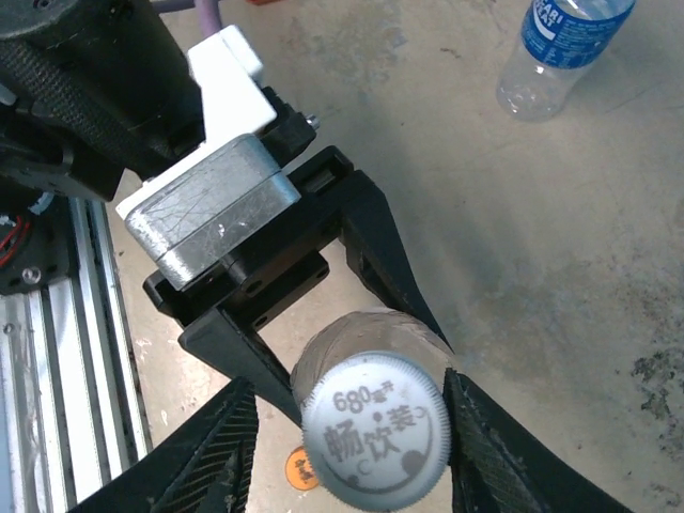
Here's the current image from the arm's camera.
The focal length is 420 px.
If a sheet slid horizontally across the camera's lens and covered the white cap at [376, 428] before the short bottle at [566, 34], which side did it come in from, right or left? left
Imagine showing someone this image flipped left-to-right; which object would they see farther left, the short bottle at [566, 34] or the white cap at [376, 428]? the short bottle
Suppose the picture is drawn on a screen starting at its top row. Which shows up first, the short bottle at [566, 34] or the white cap at [376, 428]? the short bottle
